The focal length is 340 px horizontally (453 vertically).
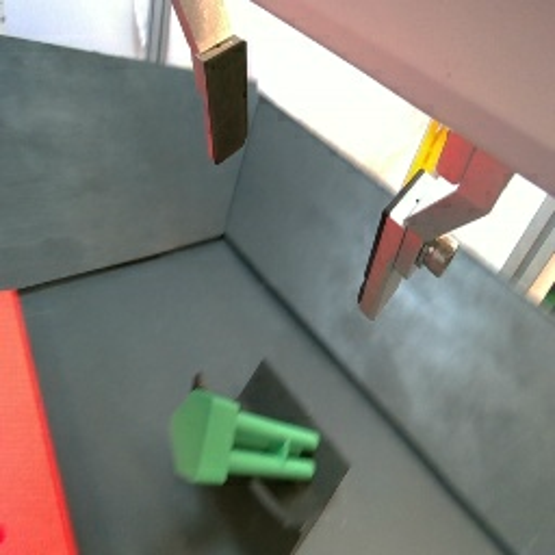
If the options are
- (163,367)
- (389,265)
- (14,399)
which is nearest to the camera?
(389,265)

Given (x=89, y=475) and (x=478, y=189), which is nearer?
(x=478, y=189)

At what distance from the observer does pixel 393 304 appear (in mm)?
458

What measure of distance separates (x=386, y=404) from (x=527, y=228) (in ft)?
0.895

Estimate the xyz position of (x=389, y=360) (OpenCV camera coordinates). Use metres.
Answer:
(0.153, 0.079, 0.439)

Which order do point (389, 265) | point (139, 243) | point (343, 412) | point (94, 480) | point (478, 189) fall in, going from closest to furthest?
point (478, 189) → point (389, 265) → point (94, 480) → point (343, 412) → point (139, 243)

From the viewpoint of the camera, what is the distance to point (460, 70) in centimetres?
6.0

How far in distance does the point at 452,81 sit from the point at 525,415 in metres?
0.440

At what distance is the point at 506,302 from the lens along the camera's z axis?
427 millimetres

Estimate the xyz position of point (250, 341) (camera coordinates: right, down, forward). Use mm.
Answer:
(-26, 59, 437)

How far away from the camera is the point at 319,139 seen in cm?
57.1

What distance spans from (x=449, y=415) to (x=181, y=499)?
12.38 inches

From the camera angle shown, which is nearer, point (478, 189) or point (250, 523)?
point (478, 189)

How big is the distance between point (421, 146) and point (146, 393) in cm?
47.1

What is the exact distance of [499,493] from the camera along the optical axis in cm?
37.1

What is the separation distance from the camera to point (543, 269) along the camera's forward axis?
1.488 ft

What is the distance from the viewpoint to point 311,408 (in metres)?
0.399

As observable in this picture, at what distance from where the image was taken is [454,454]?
1.284ft

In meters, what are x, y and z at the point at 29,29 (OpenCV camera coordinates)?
(-0.565, -0.440, 0.787)

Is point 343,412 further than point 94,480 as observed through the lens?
Yes

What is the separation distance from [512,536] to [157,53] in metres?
1.056

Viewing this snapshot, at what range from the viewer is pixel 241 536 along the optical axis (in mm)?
273

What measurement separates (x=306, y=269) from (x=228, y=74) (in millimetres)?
382
